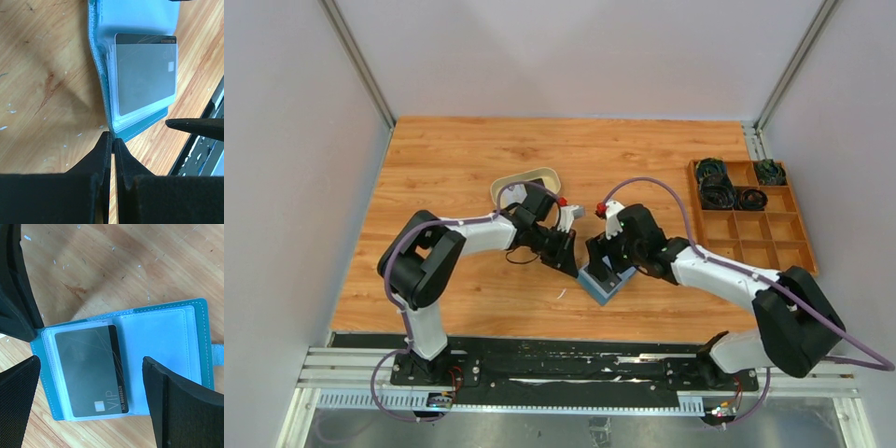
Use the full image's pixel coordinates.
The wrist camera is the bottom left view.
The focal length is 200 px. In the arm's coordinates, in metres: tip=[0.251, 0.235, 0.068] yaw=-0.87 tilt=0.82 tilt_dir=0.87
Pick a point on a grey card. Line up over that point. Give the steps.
Grey card: pixel (89, 373)
Going straight down, the gripper lands at: (97, 355)
Gap right in the image: about -0.008 m
Gap up in the image: about -0.017 m
Image right, in the arm's axes = (cos(yaw), sin(yaw)) = (cos(-0.87), sin(-0.87)) = (0.645, -0.764)
Image up, in the arm's axes = (-sin(yaw), cos(yaw)) = (0.764, 0.645)
Move = gap right * image right + gap up * image up = -0.008 * (0.645, -0.764) + (-0.017) * (0.764, 0.645) = (-0.018, -0.005) m
Goal = tip + move = (0.251, 0.235) + (-0.018, -0.005) = (0.233, 0.230) m
Length of the move = sqrt((-0.018)^2 + (-0.005)^2) = 0.019 m
Lined up before moving (within 0.02 m)? 0.019 < 0.02, so yes
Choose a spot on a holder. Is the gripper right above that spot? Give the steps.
Holder: pixel (157, 336)
Going straight down, the gripper lands at: (97, 355)
Gap right in the image: about 0.050 m
Gap up in the image: about 0.016 m
Image right, in the arm's axes = (cos(yaw), sin(yaw)) = (cos(-0.87), sin(-0.87)) = (0.645, -0.764)
Image up, in the arm's axes = (-sin(yaw), cos(yaw)) = (0.764, 0.645)
Move = gap right * image right + gap up * image up = 0.050 * (0.645, -0.764) + 0.016 * (0.764, 0.645) = (0.044, -0.028) m
Goal = tip + move = (0.251, 0.235) + (0.044, -0.028) = (0.295, 0.207) m
Length of the move = sqrt(0.044^2 + (-0.028)^2) = 0.052 m
Lined up (within 0.02 m)? 0.052 >= 0.02, so no
